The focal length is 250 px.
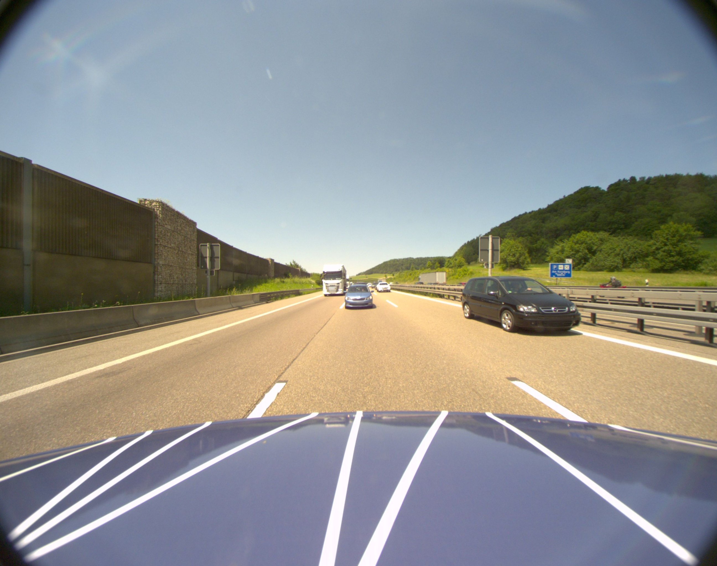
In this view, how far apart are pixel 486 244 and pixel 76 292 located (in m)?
19.7

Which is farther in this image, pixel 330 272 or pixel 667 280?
pixel 667 280

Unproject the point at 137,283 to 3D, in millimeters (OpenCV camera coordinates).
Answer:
(-10406, -104, 11754)

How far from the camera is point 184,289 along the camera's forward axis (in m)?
15.9

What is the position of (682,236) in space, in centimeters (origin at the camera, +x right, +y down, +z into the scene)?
(6612, -1011, 5155)

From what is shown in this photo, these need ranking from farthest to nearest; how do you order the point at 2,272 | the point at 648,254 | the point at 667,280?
the point at 648,254, the point at 667,280, the point at 2,272

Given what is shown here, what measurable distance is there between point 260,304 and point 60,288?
39.4ft

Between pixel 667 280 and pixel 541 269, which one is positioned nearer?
pixel 667 280

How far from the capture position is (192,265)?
17.0 metres

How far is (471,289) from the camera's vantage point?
9957 mm

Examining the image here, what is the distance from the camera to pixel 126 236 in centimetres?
1121

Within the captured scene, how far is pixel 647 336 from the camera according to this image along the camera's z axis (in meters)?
7.17

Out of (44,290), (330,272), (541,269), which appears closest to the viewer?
(44,290)

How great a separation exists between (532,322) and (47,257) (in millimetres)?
15112

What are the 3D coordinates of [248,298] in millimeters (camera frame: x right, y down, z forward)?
(-8350, 923, 18871)

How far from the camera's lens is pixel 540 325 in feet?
22.5

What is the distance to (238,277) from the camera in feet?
94.8

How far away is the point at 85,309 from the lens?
8.83m

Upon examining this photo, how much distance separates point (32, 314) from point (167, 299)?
17.0 ft

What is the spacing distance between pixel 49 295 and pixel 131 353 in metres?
4.93

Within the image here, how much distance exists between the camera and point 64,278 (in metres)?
8.78

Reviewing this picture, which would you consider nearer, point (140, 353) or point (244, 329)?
point (140, 353)

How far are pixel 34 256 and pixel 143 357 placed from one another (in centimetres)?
588
